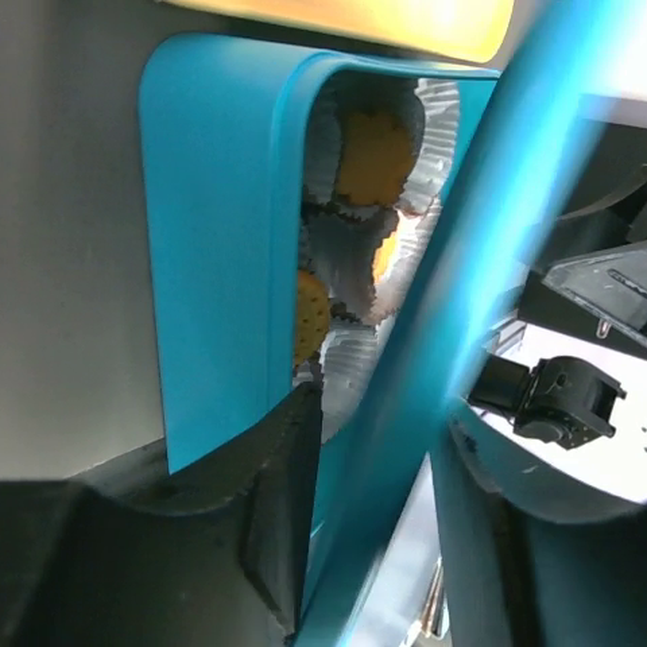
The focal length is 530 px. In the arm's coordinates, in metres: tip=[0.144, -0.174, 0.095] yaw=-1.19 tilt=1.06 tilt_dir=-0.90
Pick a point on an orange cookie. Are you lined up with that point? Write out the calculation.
Orange cookie: pixel (313, 299)
Going straight down, the gripper lands at: (291, 360)
Error right in the image ≈ 0.042 m
Error up in the image ≈ -0.010 m (measured in the arm's xy plane; from this camera angle, the point appears above the landing spot)
Image right, in the arm's axes = (cos(yaw), sin(yaw)) = (cos(-1.19), sin(-1.19)) = (0.372, -0.928)
Image up, in the arm's axes = (-sin(yaw), cos(yaw)) = (0.928, 0.372)
Move = error right · image right + error up · image up = 0.042 · (0.372, -0.928) + (-0.010) · (0.928, 0.372) = (0.006, -0.043) m
Goal = tip + move = (0.144, -0.174) + (0.006, -0.043) = (0.150, -0.217) m
Distance to move = √(0.006² + (-0.043)²) = 0.043 m
Lined up (within 0.02 m)? 0.043 ≥ 0.02, so no
